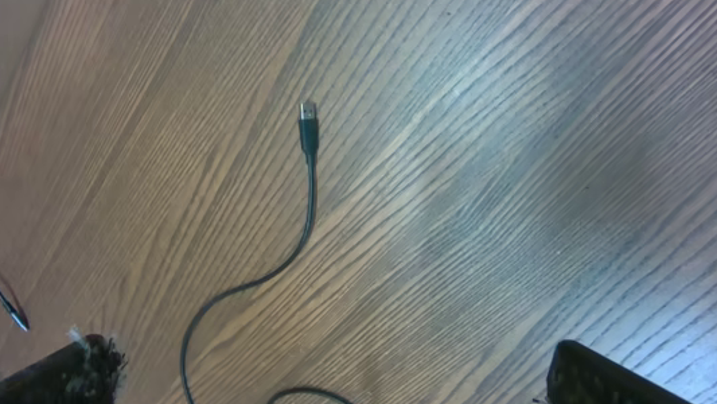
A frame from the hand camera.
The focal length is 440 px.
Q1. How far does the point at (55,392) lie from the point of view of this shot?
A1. 0.070 m.

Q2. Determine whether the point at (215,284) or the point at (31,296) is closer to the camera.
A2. The point at (215,284).

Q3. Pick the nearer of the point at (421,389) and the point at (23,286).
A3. The point at (421,389).

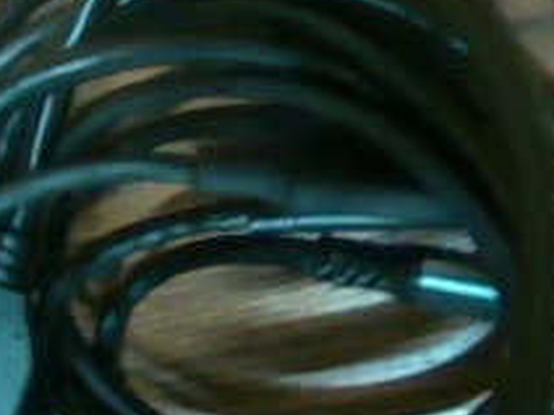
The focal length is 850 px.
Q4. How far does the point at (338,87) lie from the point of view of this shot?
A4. 0.111 m.

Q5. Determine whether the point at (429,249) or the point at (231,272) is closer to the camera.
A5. The point at (429,249).

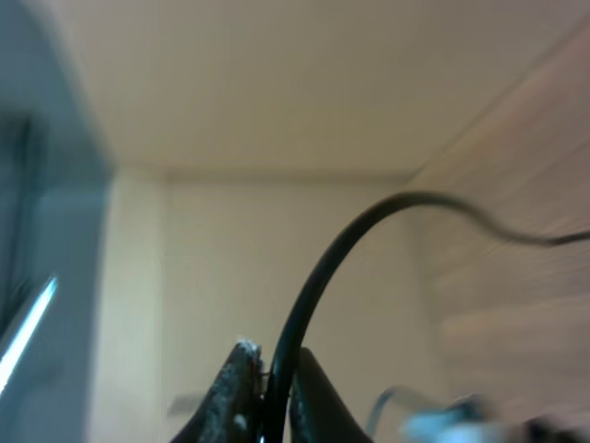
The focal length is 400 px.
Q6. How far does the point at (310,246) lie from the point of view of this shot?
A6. 1.041 m.

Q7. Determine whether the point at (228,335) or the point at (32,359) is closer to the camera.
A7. The point at (228,335).

